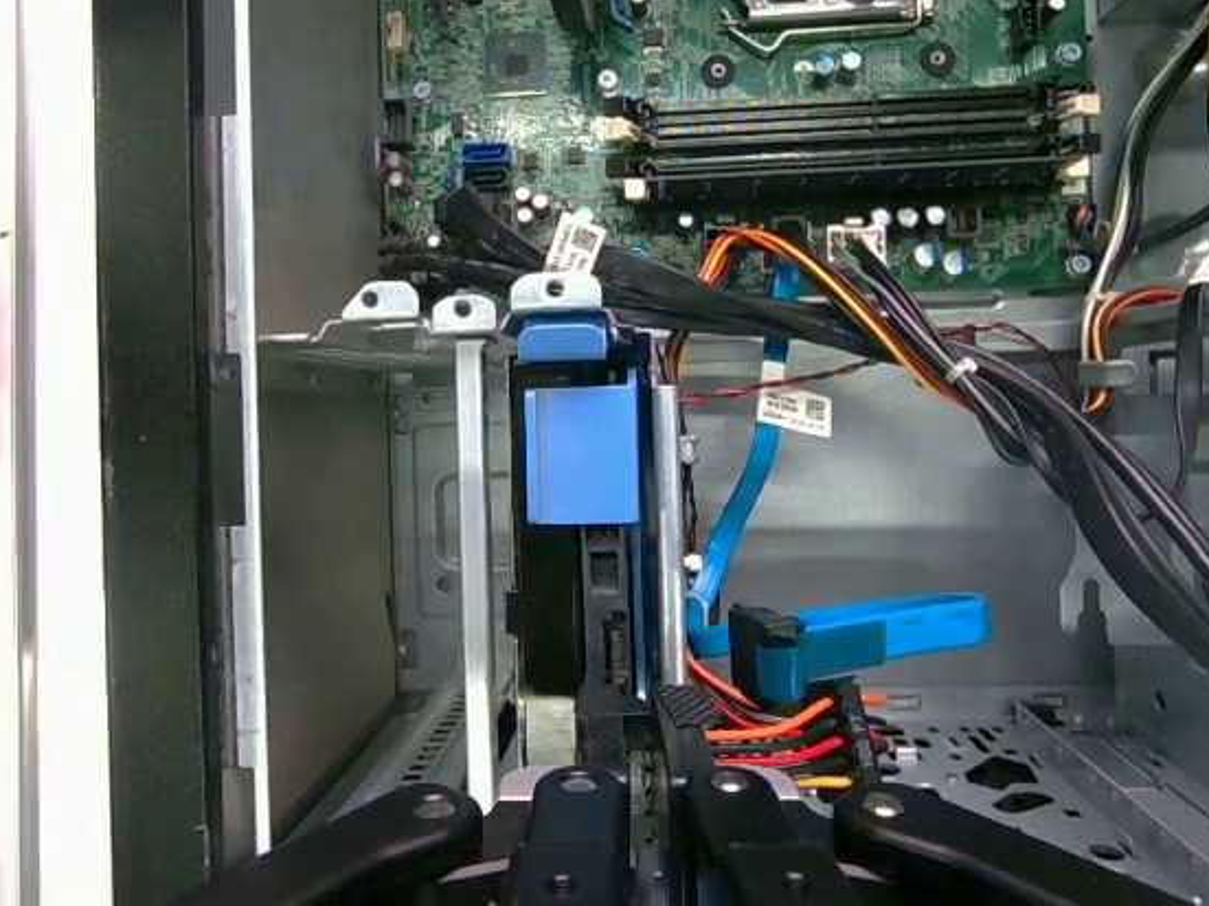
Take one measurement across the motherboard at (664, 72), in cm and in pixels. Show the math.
Actual size ≈ 24.7 cm
Opposite edges: (385, 72), (1089, 72)
Size in the image = 1089 - 385 = 704 px
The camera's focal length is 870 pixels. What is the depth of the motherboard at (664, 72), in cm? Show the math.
Distance = focal length × actual size / size in the image = 870 × 24.7 / 704 = 30.5 cm
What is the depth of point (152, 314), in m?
0.16
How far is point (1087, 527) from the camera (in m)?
0.20
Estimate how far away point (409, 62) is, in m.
0.32
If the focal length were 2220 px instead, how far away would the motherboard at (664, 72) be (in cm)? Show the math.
Distance = focal length × actual size / size in the image = 2220 × 24.7 / 704 = 77.9 cm
